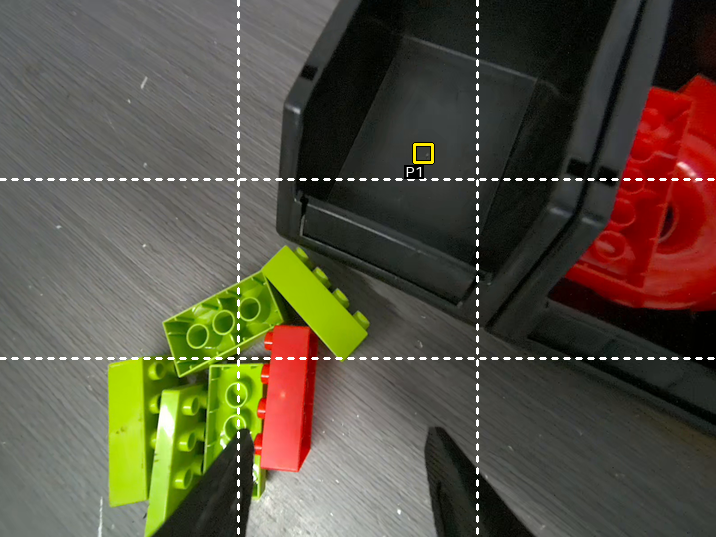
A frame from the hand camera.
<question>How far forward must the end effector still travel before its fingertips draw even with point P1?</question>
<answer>about 0.150 m</answer>
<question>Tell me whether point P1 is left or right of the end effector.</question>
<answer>right</answer>
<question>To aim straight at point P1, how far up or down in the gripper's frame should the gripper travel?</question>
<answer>up 0.062 m</answer>
